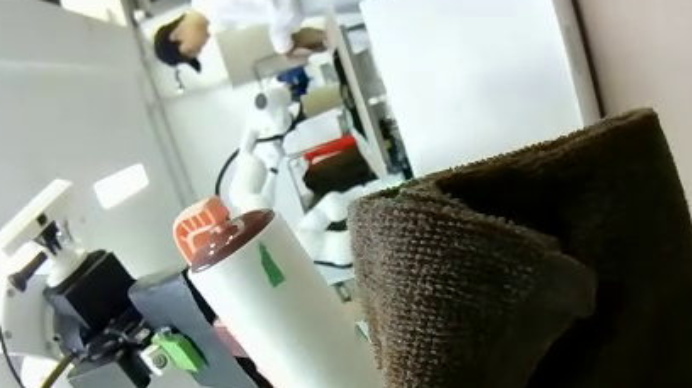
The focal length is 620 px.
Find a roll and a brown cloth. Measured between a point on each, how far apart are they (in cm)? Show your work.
Roll: pixel (256, 277), depth ≈ 23.9 cm
Brown cloth: pixel (531, 277), depth ≈ 12.1 cm
Difference across the image ≈ 8.4 cm
Depth difference = 23.9 - 12.1 = 11.8 cm
Distance = sqrt(difference across the image^2 + depth difference^2) = sqrt(8.4^2 + 11.8^2) = 14.5 cm
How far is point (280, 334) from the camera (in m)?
0.25
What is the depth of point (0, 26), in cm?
290.9
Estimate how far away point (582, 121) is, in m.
0.28
